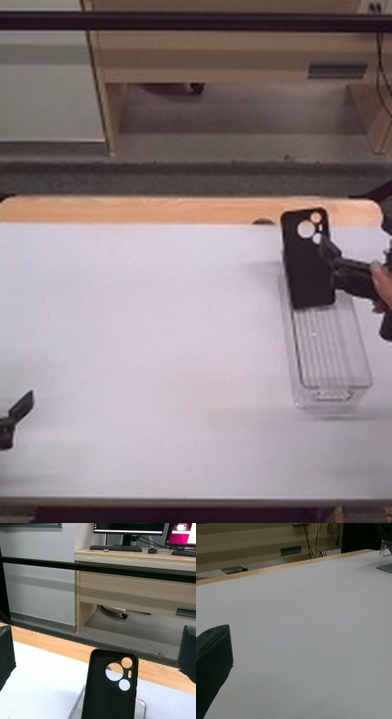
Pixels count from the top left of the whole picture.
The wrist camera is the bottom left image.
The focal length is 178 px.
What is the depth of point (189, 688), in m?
0.399
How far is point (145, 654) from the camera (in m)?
1.480
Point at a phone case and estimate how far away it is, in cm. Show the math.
Location: (109, 689)
Endpoints: (86, 683), (135, 688)
Apparent size = sqrt((135 - 86)**2 + (688 - 683)**2) = 49 px
Real size ~ 7.8 cm
Distance from the camera = focal length * real size / apparent size = 178 * 7.8 / 49 = 28.3 cm
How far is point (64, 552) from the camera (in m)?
1.400
